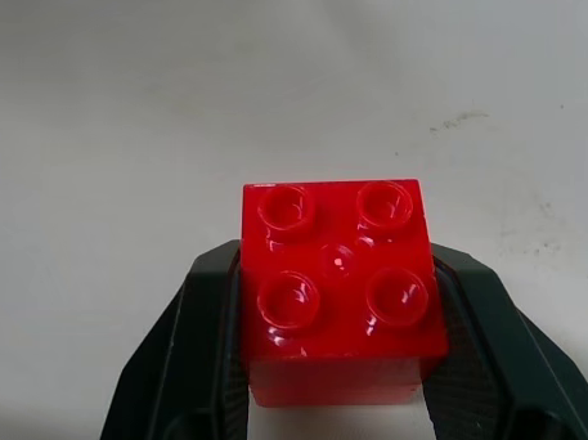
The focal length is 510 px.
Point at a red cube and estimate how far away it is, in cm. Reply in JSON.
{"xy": [342, 320], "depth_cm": 7.5}
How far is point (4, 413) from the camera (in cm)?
9.5
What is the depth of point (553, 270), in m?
0.115
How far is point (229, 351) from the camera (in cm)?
6.4
